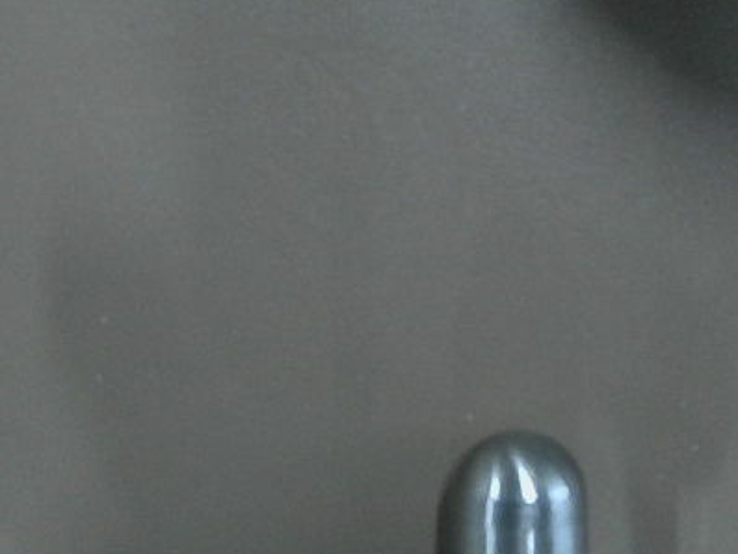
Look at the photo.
How far is point 168,225 from me, looking through this camera? Measure in inches.

6.6 inches

What's the depth to point 212,473? Measure in inches.

6.8 inches

What's the camera's distance to point 324,196? Measure in inches.

6.5 inches

how far point 212,473 from point 699,263
Measure in inches.

4.0 inches

depth of point 699,263
Measure in inches.

6.4 inches

distance camera point 329,421
Measure in inches.

6.7 inches

Looking at this photo, what's the depth of point 149,272? Measure in inches.

6.7 inches

